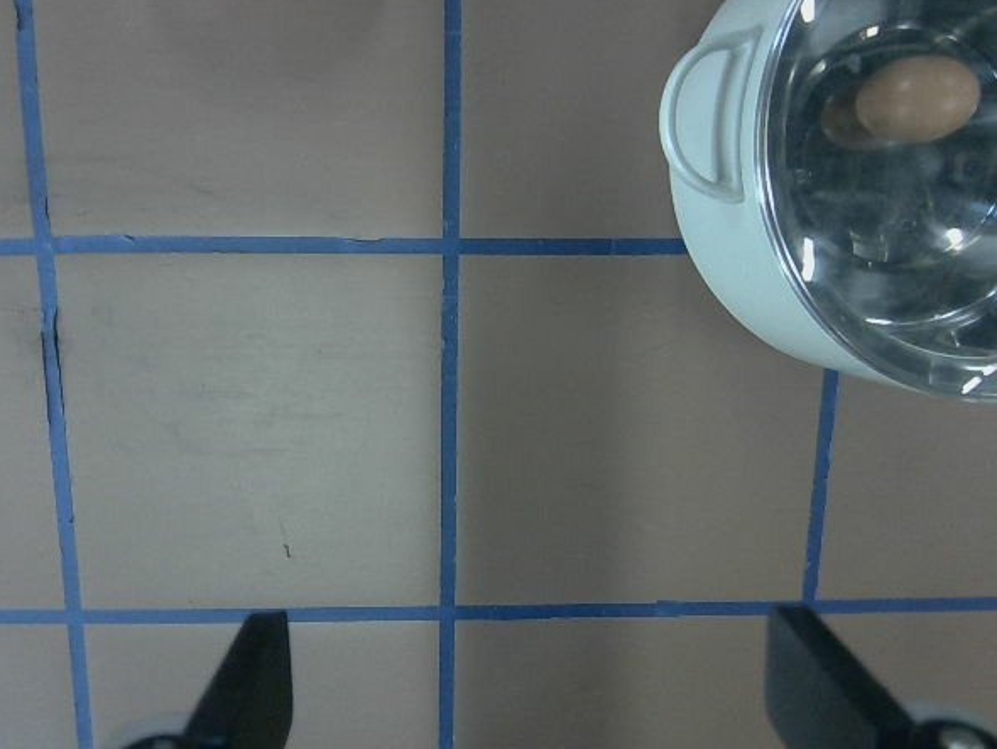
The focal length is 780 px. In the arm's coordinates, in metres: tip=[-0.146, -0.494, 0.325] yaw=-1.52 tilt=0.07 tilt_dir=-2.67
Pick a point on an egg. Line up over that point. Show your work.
Egg: at (916, 98)
Going straight down, the gripper lands at: (467, 353)
Offset right in the image ≈ 0.219 m
Offset up in the image ≈ 0.139 m
Image right, in the arm's axes = (cos(yaw), sin(yaw)) = (cos(-1.52), sin(-1.52)) = (0.051, -0.999)
Image up, in the arm's axes = (-sin(yaw), cos(yaw)) = (0.999, 0.051)
Move = offset right × image right + offset up × image up = 0.219 × (0.051, -0.999) + 0.139 × (0.999, 0.051) = (0.150, -0.212) m
New position = tip + move = (-0.146, -0.494) + (0.150, -0.212) = (0.004, -0.706) m
Distance to move = √(0.150² + (-0.212)²) = 0.260 m
Lined up already (within 0.02 m)? 0.260 ≥ 0.02, so no
